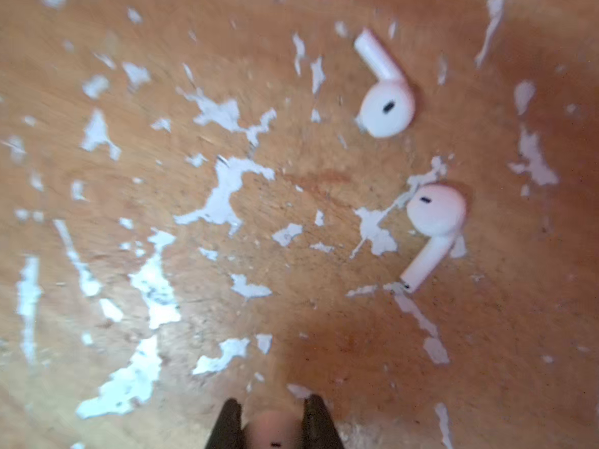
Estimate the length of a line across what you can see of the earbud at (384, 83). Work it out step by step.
Real span ≈ 2.7 cm
Opposite edges: (384, 48), (386, 137)
Span in the image = √((386 - 384)² + (137 - 48)²) = 89 px
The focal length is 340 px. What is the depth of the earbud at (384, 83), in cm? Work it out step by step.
Depth = focal length × real span / span in the image = 340 × 2.7 / 89 = 10.3 cm
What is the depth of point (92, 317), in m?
0.125
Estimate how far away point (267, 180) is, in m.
0.119
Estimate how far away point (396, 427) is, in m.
0.118
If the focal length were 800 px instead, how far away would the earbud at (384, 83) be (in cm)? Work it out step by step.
Depth = focal length × real span / span in the image = 800 × 2.7 / 89 = 24.3 cm
